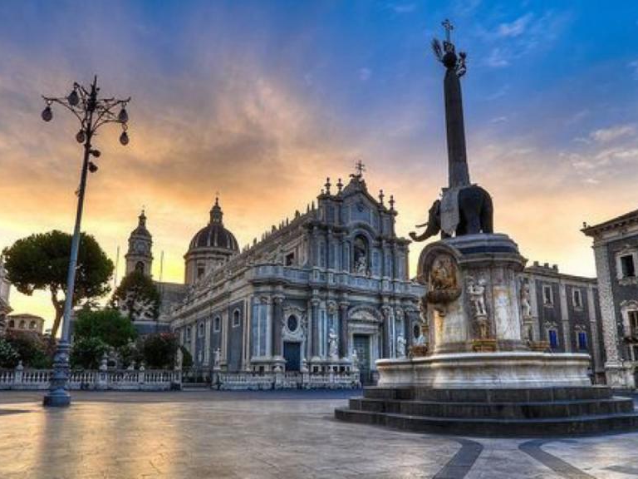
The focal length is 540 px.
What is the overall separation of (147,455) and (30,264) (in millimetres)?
42505

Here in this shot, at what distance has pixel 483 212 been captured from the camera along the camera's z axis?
13473mm

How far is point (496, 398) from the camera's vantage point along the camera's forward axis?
1000 cm

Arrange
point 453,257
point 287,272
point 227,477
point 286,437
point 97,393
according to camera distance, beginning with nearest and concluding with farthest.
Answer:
1. point 227,477
2. point 286,437
3. point 453,257
4. point 97,393
5. point 287,272

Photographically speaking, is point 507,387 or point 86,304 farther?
point 86,304

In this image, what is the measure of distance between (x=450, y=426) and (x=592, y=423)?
2.44 meters

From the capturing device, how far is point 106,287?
49.2 metres

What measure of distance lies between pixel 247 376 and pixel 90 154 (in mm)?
21861

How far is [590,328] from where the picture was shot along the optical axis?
50.0m

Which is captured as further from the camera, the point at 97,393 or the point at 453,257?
the point at 97,393

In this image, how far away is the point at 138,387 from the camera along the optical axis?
1253 inches

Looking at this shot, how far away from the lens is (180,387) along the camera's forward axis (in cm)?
3374

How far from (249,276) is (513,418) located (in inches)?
1326

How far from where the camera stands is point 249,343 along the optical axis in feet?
133

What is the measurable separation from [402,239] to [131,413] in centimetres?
3806

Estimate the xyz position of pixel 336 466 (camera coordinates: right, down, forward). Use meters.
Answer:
(0.19, 2.54, 6.02)

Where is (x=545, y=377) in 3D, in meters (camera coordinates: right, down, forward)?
(4.59, 2.79, 10.80)

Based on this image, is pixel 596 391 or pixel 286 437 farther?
pixel 596 391

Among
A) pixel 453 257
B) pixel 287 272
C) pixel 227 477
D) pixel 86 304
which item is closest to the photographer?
pixel 227 477

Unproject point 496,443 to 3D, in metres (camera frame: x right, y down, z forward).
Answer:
(2.67, 3.07, 8.03)

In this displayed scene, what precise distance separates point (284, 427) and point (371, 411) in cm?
247

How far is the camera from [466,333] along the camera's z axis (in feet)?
39.0

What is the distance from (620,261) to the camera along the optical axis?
3470cm
